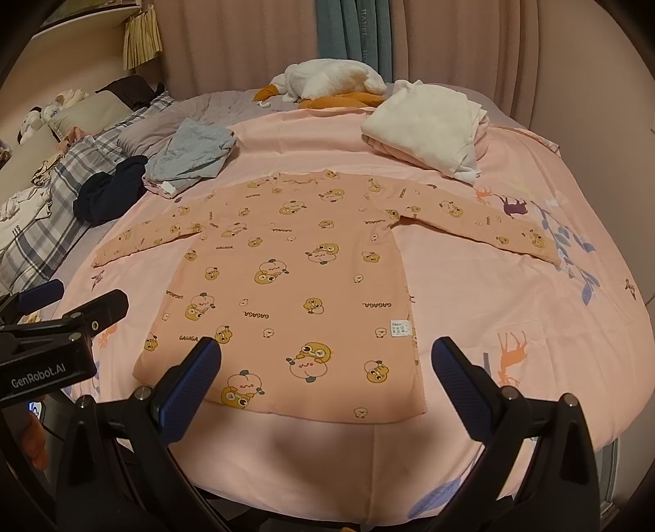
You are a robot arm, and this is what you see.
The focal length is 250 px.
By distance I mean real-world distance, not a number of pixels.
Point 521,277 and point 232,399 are 414 mm apart.
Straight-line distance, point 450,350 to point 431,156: 488 mm.
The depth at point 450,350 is 94 mm.
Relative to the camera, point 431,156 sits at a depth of 465 mm.
